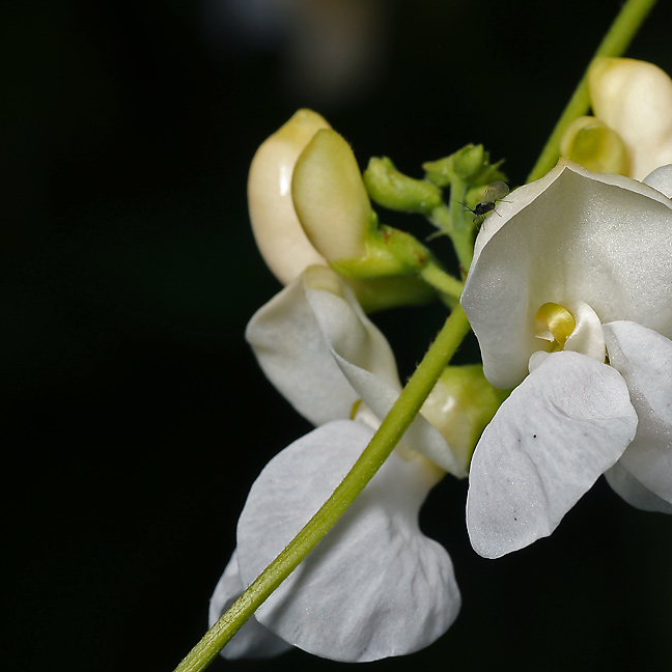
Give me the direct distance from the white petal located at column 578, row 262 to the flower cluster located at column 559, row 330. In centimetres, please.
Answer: 0.4cm
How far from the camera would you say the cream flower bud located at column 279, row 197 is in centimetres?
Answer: 11.1cm
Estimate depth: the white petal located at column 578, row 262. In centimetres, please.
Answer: 9.9cm
